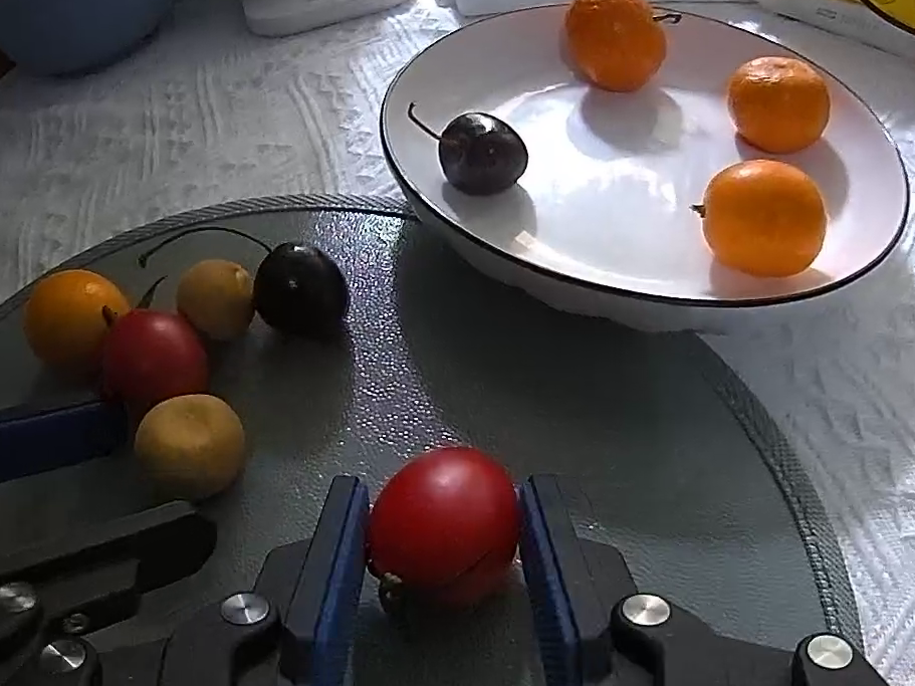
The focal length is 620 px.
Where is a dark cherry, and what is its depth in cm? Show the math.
Pixel: (483, 154)
Opposite edges: (439, 159), (502, 120)
Size in the image = sqrt((502 - 439)**2 + (159 - 120)**2) = 74 px
Physical size ~ 2.3 cm
Depth = focal length * physical size / size in the image = 620 * 2.3 / 74 = 19.3 cm
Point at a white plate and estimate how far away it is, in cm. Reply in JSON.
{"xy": [863, 259], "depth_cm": 13.5}
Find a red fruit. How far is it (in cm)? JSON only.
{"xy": [443, 528], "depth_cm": 10.8}
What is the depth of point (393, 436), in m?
0.152
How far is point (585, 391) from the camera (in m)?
0.154
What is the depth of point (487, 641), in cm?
11.9
